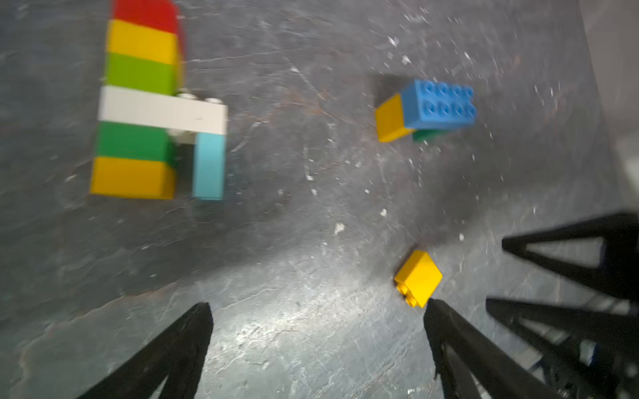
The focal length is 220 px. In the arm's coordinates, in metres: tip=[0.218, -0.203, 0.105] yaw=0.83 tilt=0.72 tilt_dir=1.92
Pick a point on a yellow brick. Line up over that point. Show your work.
Yellow brick: pixel (418, 279)
Going straight down, the gripper lands at: (275, 275)
Offset right in the image ≈ 0.135 m
Offset up in the image ≈ -0.011 m
Image right, in the arm's axes = (cos(yaw), sin(yaw)) = (cos(0.83), sin(0.83)) = (0.675, 0.738)
Image up, in the arm's axes = (-sin(yaw), cos(yaw)) = (-0.738, 0.675)
Move = offset right * image right + offset up * image up = 0.135 * (0.675, 0.738) + (-0.011) * (-0.738, 0.675) = (0.099, 0.092) m
New position = tip + move = (0.218, -0.203) + (0.099, 0.092) = (0.317, -0.111) m
Length of the move = sqrt(0.099^2 + 0.092^2) = 0.135 m
Lined up before moving (within 0.02 m)? 0.135 >= 0.02, so no
